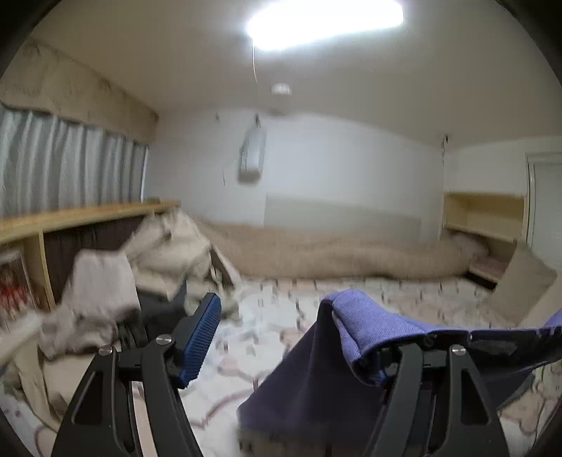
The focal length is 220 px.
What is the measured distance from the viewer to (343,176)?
130.7 centimetres

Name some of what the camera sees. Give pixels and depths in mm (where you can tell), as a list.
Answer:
- patterned bed cover (281,316): 732 mm
- beige blanket (333,253): 1097 mm
- wooden shelf (87,214)

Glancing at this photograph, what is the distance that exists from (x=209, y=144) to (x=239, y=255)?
749 millimetres

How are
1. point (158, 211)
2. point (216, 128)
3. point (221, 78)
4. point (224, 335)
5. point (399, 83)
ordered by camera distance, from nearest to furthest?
point (224, 335), point (399, 83), point (221, 78), point (158, 211), point (216, 128)

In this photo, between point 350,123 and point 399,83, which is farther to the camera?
point 350,123

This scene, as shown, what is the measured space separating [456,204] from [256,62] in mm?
1748

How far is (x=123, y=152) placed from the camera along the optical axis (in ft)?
3.111

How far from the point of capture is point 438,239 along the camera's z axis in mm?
1398

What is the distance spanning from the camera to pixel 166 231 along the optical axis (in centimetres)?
60.6

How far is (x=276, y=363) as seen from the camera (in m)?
0.486

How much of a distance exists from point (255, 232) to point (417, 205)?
1.187 m

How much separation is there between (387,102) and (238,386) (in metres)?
1.377

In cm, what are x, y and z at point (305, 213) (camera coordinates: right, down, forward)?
(16.6, -17.2, 133.3)

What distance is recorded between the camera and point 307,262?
3.524 feet

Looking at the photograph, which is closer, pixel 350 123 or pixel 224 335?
pixel 224 335

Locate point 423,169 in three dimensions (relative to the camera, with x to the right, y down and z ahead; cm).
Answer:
(109.0, -53.8, 130.3)

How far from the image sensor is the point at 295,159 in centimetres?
127.9

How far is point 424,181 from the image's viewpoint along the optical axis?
132.2cm
